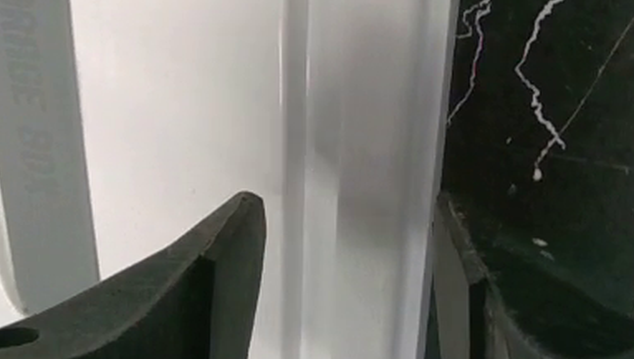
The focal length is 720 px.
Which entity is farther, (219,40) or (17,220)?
(17,220)

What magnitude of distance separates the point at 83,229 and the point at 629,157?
0.147m

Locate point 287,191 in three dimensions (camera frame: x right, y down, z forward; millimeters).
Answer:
(-7, 3, 177)

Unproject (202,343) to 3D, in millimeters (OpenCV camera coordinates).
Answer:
(-15, 21, 97)

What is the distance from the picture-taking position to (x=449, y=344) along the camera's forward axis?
11.3cm

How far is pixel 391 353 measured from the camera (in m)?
0.185

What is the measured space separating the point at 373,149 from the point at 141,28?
0.062 meters

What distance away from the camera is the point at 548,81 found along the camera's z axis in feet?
0.502

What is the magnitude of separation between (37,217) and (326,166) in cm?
9.3

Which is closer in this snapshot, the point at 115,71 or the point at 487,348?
the point at 487,348

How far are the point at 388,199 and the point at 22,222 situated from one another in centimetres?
11.1

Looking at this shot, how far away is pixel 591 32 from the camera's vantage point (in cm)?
14.5

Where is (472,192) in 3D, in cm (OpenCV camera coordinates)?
(3.8, 0.3, 17.2)

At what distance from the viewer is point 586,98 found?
151 mm

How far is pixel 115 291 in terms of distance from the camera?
9.6cm

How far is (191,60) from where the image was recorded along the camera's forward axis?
17.2 centimetres

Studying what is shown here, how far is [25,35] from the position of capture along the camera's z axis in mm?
185

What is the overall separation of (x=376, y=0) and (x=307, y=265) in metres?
0.071

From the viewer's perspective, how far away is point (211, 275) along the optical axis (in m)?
0.101

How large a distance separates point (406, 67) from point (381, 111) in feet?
0.039

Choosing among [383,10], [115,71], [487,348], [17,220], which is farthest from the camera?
[17,220]

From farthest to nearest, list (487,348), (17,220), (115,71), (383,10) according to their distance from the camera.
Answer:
(17,220), (115,71), (383,10), (487,348)

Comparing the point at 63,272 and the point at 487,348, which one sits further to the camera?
the point at 63,272
